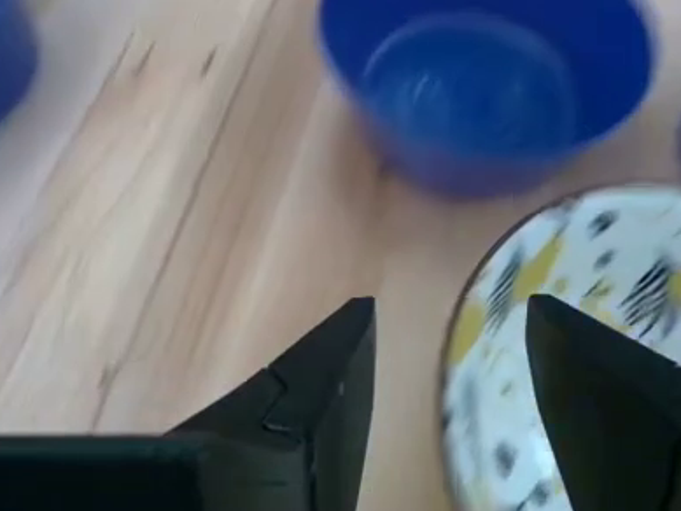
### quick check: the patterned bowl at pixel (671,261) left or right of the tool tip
Right, judging by the image.

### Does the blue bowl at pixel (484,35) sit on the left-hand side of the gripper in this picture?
nope

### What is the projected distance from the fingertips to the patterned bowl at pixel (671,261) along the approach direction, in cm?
Estimated 5.9 cm.

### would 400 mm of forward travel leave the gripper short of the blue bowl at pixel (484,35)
nope

